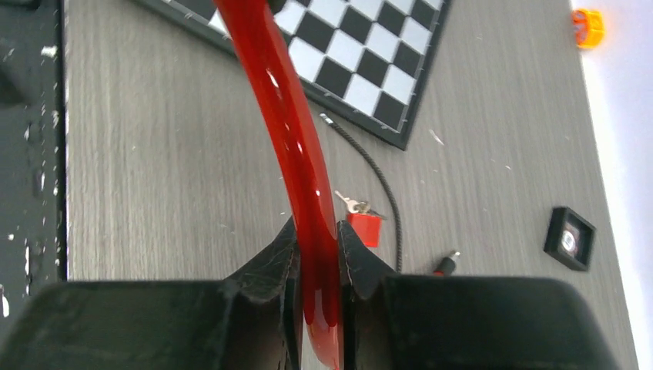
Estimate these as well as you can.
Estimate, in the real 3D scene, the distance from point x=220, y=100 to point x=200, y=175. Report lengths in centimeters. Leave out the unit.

7.4

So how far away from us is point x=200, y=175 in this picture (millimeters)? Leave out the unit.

297

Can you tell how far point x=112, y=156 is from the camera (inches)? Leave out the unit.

10.7

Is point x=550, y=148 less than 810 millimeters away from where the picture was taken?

yes

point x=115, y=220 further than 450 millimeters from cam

no

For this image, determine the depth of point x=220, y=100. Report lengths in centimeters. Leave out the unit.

31.3

